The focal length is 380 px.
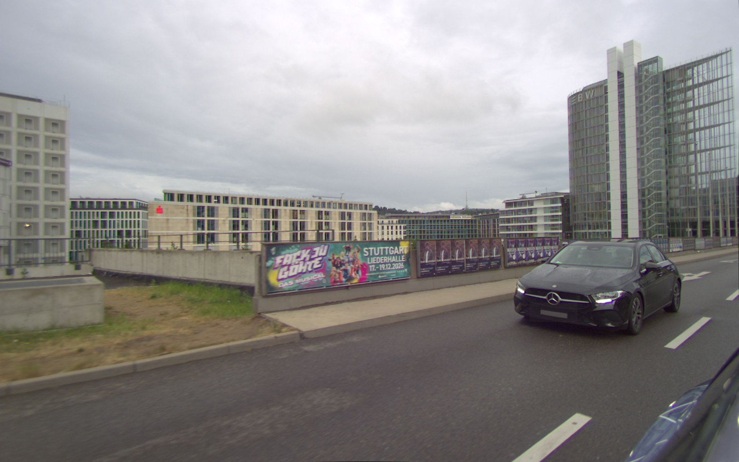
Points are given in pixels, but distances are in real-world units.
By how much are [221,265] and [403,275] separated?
494cm

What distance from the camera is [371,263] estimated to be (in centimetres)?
813

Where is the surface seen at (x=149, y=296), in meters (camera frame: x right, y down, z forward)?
(-5.09, 1.59, 9.07)

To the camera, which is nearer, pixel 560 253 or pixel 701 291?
pixel 560 253

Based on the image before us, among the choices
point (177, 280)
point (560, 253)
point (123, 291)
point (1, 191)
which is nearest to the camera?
point (560, 253)

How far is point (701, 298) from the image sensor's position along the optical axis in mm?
8861

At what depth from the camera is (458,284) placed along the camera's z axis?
386 inches

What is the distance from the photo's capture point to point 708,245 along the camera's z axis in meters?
31.4

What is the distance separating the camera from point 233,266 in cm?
991

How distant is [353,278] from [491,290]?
338 centimetres

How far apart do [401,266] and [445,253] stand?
1.62 meters

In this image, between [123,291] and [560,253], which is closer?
[560,253]

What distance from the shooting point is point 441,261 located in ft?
31.5

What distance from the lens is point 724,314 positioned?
712 cm

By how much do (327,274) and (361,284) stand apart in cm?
94

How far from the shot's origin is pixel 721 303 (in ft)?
26.9

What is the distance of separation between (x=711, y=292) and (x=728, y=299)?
145cm

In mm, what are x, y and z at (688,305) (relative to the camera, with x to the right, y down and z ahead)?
(6824, 1595, 8054)

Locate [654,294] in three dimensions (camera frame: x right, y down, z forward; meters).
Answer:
(4.77, 1.08, 6.29)

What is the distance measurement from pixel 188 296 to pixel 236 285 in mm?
1160

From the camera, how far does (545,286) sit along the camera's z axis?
6138 mm

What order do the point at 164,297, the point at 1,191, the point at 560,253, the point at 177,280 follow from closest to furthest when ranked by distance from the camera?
the point at 560,253 < the point at 164,297 < the point at 177,280 < the point at 1,191

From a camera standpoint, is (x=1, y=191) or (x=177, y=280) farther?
(x=1, y=191)
